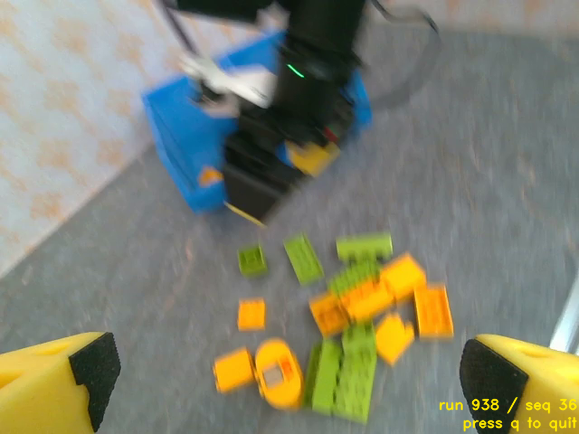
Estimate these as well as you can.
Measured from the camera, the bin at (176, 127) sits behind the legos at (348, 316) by 28 cm.
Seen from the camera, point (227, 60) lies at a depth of 61 cm.
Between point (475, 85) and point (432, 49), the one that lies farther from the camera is point (432, 49).
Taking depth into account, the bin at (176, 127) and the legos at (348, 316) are 47 cm apart.
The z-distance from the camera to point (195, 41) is 72 cm.
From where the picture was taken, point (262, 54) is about 63 cm away.
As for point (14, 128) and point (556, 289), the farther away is point (14, 128).
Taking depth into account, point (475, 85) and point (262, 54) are 36 cm apart.
